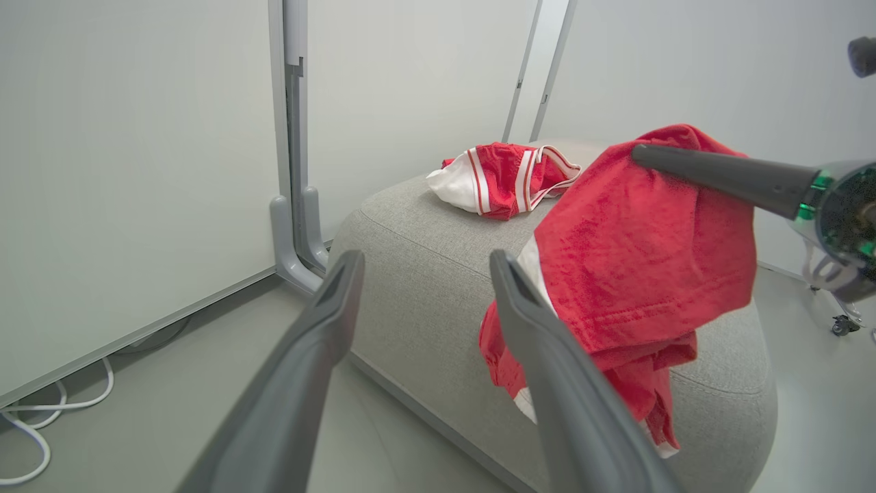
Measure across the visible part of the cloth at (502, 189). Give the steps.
Physical size ≈ 9.5 cm
Edges: (500, 219), (506, 144)
Size in the image = sqrt((506 - 500)^2 + (219 - 144)^2) = 75 px
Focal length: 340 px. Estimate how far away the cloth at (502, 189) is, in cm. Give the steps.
Depth = focal length * physical size / size in the image = 340 * 9.5 / 75 = 43.1 cm
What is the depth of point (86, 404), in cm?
48.9
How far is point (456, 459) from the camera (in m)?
0.524
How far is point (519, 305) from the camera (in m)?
0.082
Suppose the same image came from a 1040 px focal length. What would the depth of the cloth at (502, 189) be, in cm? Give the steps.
Depth = focal length * physical size / size in the image = 1040 * 9.5 / 75 = 131.7 cm
